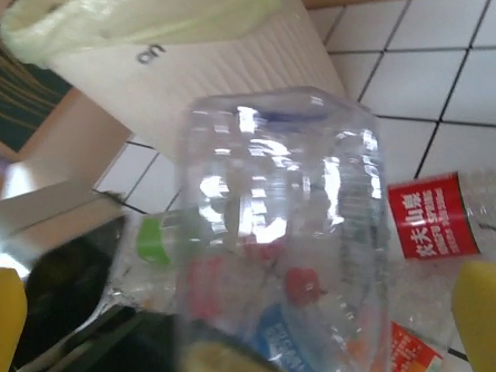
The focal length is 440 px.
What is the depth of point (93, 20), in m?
0.314
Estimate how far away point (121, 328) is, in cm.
16.6
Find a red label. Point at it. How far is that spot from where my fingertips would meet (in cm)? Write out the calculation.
Where the fingertips would meet: pixel (237, 288), depth ≈ 9.3 cm
Red label: pixel (426, 205), depth ≈ 32.1 cm
Ahead = object depth − fingertip depth = 32.1 − 9.3 = 22.8 cm
Right of the fingertips ≈ 14.4 cm
Down from the fingertips ≈ 2.4 cm
Straight-line distance = √(ahead² + right² + down²) = √(22.8² + 14.4² + 2.4²) = 27.1 cm
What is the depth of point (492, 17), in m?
0.480
